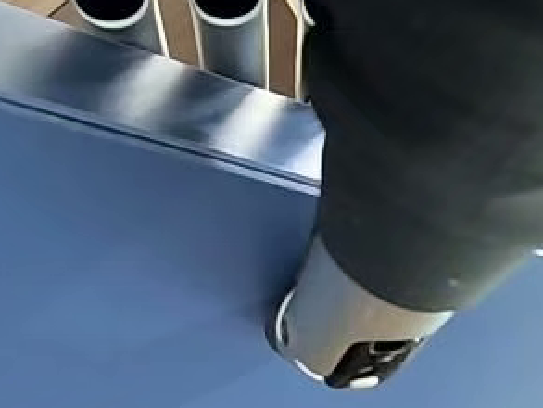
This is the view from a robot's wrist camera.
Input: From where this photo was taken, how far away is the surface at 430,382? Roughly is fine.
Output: It's about 130 mm away.
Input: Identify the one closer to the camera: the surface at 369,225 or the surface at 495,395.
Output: The closer one is the surface at 369,225.
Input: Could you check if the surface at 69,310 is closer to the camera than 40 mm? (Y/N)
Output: N
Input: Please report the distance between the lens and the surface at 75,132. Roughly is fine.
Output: The depth is 90 mm.
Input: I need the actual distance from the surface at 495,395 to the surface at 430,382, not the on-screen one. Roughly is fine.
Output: ~19 mm
